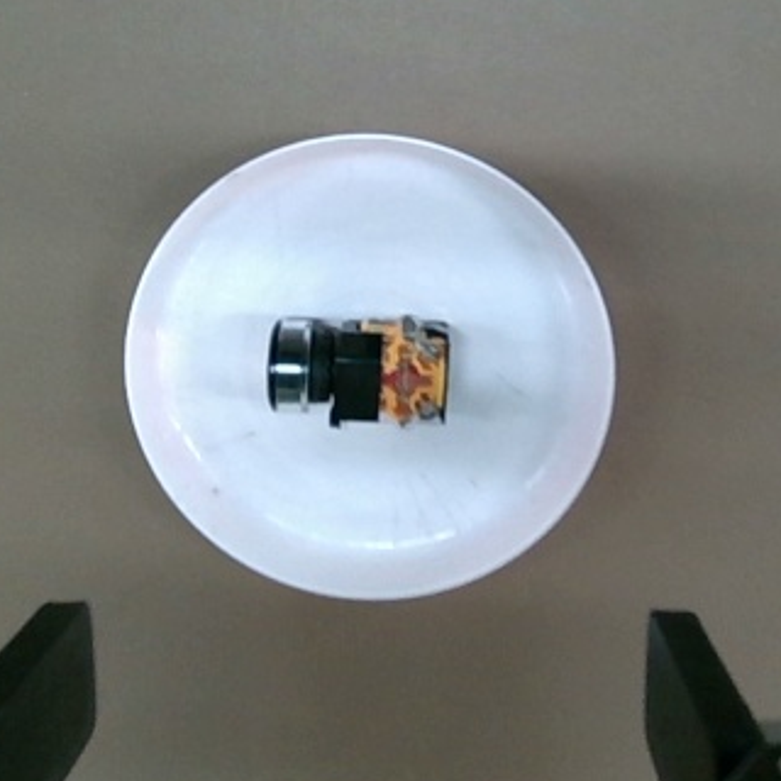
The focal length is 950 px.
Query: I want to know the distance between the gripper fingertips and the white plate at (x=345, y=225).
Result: 21.4 cm.
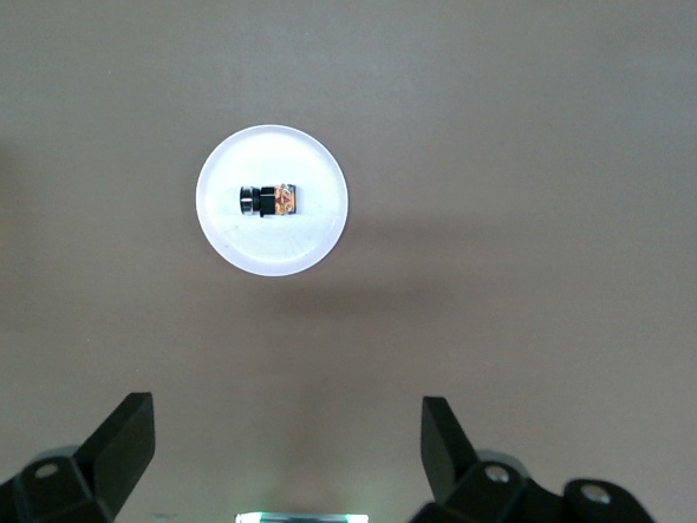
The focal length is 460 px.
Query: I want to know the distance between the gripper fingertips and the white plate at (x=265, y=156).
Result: 43.3 cm.
